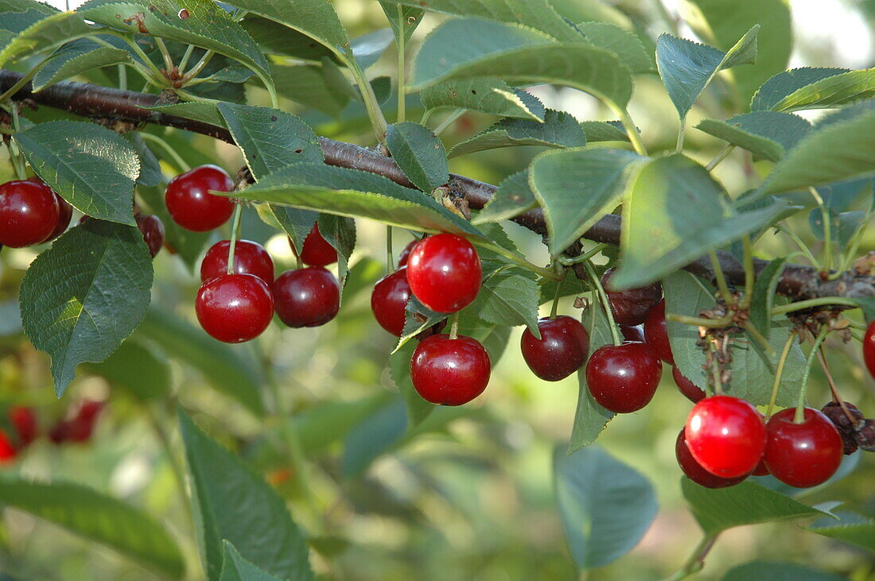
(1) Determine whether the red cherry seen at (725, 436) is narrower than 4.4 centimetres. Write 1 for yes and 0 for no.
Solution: 1
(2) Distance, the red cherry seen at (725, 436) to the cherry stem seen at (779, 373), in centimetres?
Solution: approx 2.6 centimetres
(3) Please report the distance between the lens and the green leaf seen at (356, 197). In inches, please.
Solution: It's 10.8 inches away.
